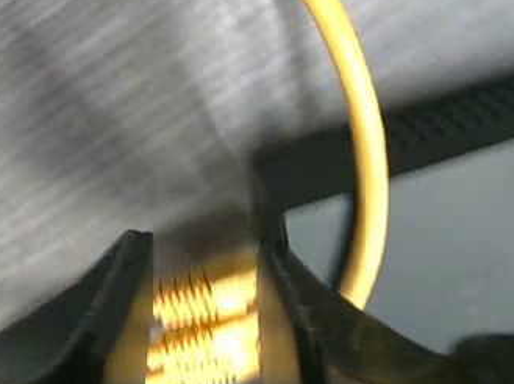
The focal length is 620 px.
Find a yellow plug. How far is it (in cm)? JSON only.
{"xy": [213, 291], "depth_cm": 16.7}
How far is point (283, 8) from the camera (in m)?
0.140
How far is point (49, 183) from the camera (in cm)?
15.3
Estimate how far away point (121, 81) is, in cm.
14.2
